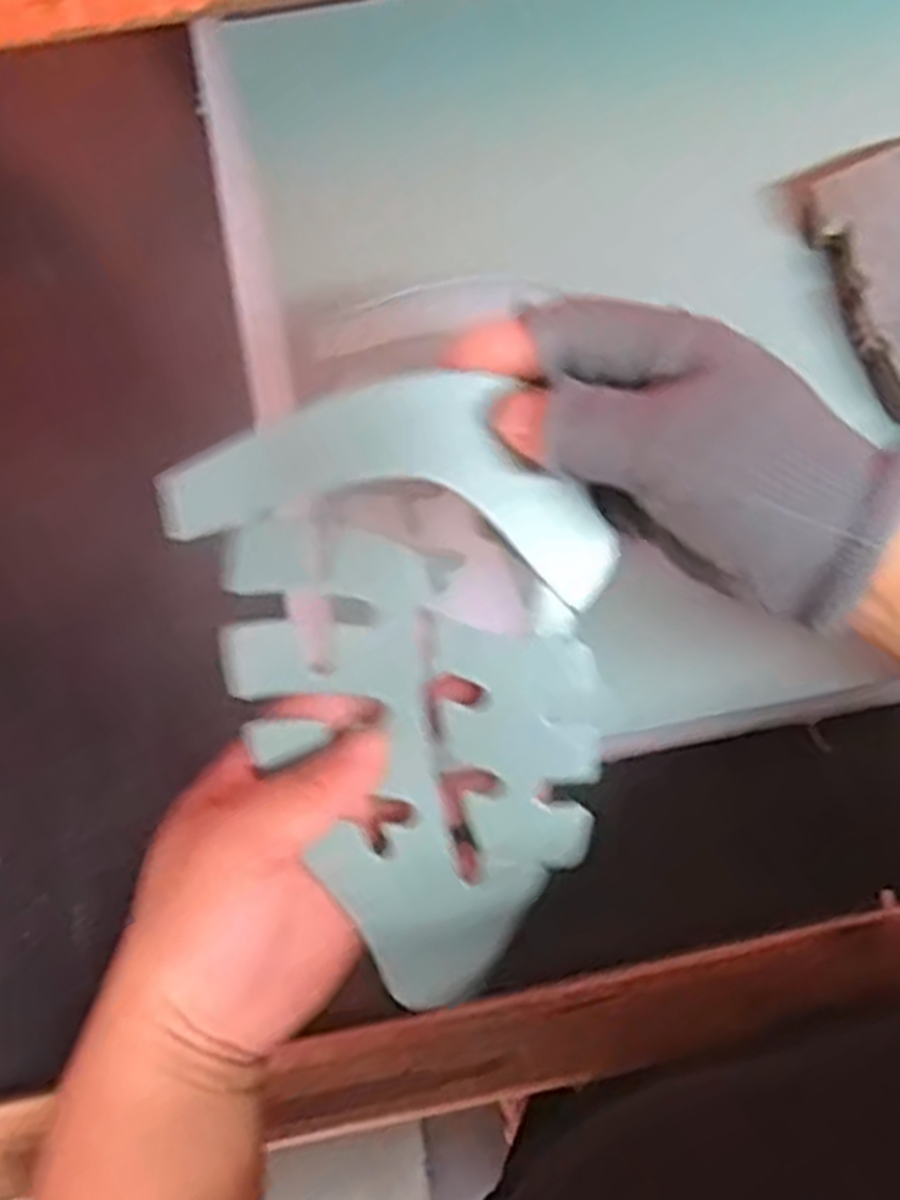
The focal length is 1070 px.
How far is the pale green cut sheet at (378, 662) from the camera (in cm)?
31.8
